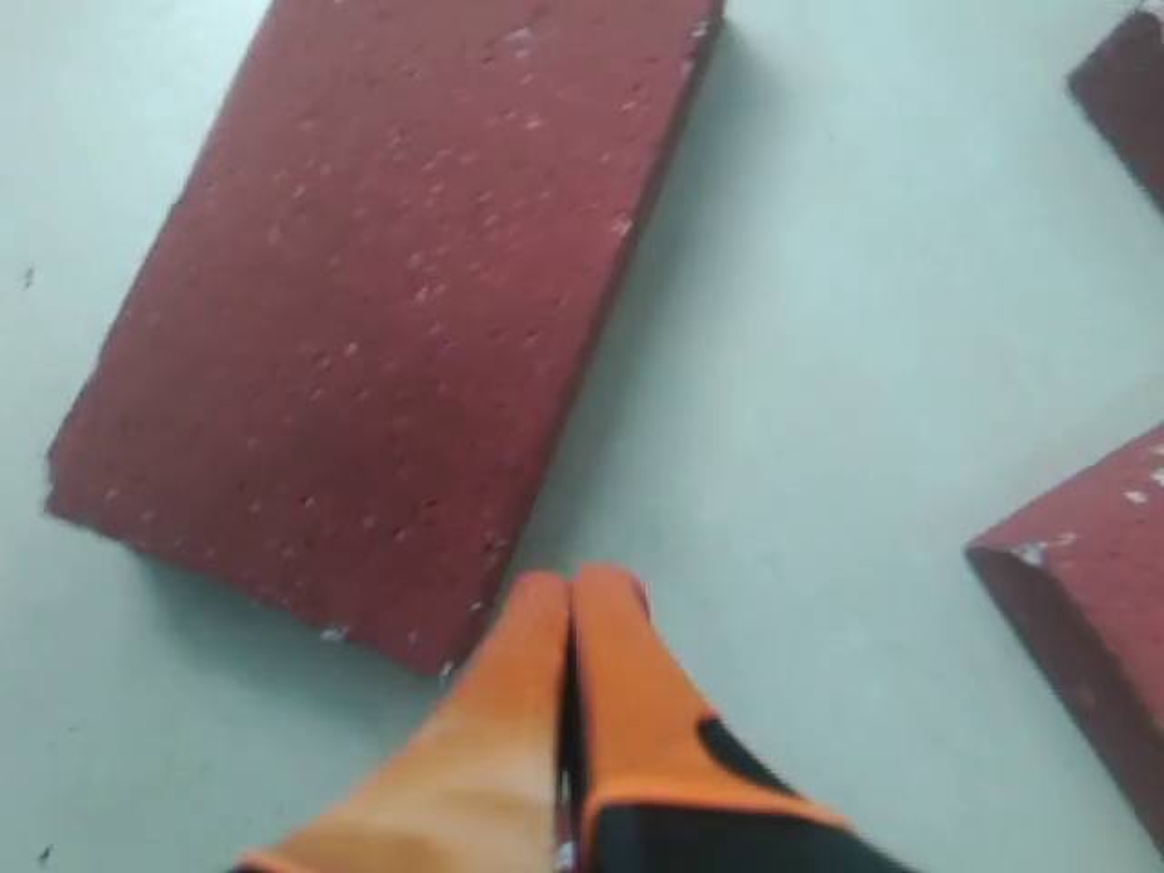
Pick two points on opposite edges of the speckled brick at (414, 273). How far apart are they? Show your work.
True size ≈ 11.7 cm
Edge pixels: (187, 182), (592, 345)
Size in the image = sqrt((592 - 187)^2 + (345 - 182)^2) = 437 px
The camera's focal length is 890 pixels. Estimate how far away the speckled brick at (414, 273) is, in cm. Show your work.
Distance from the camera = focal length * true size / size in the image = 890 * 11.7 / 437 = 23.8 cm
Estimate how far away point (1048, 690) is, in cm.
26.9
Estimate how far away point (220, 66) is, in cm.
30.8
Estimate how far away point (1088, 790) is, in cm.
26.3
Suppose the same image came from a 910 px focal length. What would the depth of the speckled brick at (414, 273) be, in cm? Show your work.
Distance from the camera = focal length * true size / size in the image = 910 * 11.7 / 437 = 24.4 cm
